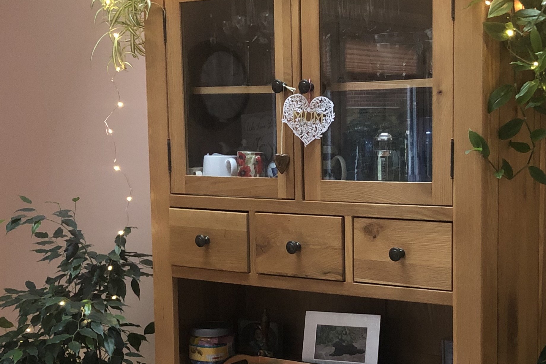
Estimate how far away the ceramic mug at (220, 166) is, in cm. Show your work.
Edge pixels: (202, 164), (238, 166)
Physical size ~ 8.6 cm
Apparent size = sqrt((238 - 202)**2 + (166 - 164)**2) = 36 px
Focal length ~ 960 px
Distance from the camera = focal length * physical size / apparent size = 960 * 8.6 / 36 = 229.3 cm
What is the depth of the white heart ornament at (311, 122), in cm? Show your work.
Edge pixels: (305, 96), (306, 145)
Physical size ~ 10.9 cm
Apparent size = sqrt((306 - 305)**2 + (145 - 96)**2) = 49 px
Distance from the camera = focal length * physical size / apparent size = 960 * 10.9 / 49 = 213.6 cm
